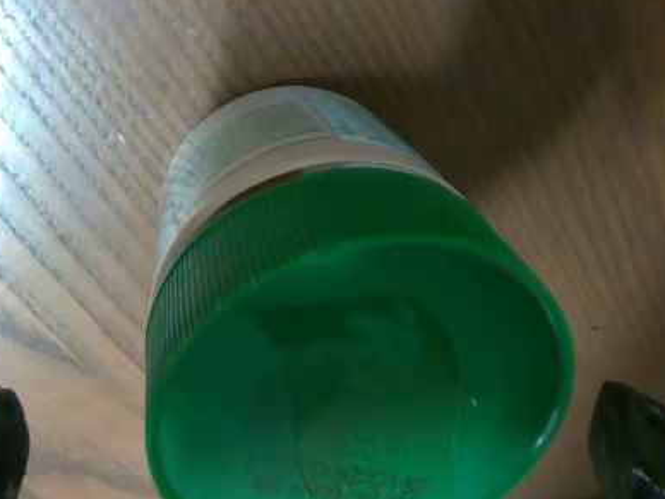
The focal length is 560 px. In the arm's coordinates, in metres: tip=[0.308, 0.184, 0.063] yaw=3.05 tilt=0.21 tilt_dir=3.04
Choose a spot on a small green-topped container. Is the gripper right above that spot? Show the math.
Small green-topped container: pixel (362, 357)
Spot straight below the gripper: (297, 436)
Error right in the picture: about 0.007 m
Error up in the picture: about 0.023 m
Picture right, in the arm's axes = (cos(yaw), sin(yaw)) = (cos(3.05), sin(3.05)) = (-0.996, 0.091)
Picture up, in the arm's axes = (-sin(yaw), cos(yaw)) = (-0.091, -0.996)
Move = error right * picture right + error up * picture up = 0.007 * (-0.996, 0.091) + 0.023 * (-0.091, -0.996) = (-0.009, -0.022) m
Target = tip + move = (0.308, 0.184) + (-0.009, -0.022) = (0.299, 0.162) m
Distance to move = sqrt((-0.009)^2 + (-0.022)^2) = 0.024 m
Lined up (within 0.02 m)? 0.024 >= 0.02, so no
